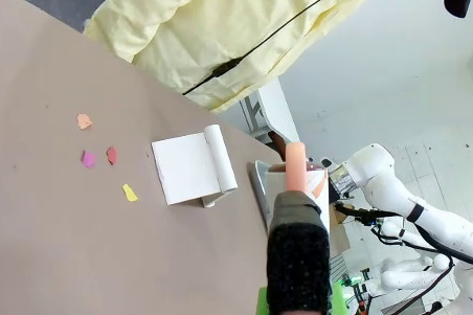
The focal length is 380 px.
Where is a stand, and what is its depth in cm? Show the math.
Pixel: (195, 163)
Edge pixels: (159, 180), (229, 160)
Apparent size = sqrt((229 - 159)^2 + (180 - 160)^2) = 73 px
Real size: about 11.3 cm
Depth = focal length * real size / apparent size = 380 * 11.3 / 73 = 58.8 cm
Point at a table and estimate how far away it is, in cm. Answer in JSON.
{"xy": [37, 245], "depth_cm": 29.2}
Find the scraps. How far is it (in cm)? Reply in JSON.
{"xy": [110, 156], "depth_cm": 44.2}
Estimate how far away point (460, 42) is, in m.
3.31
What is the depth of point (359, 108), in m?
4.08
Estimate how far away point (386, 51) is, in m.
3.36
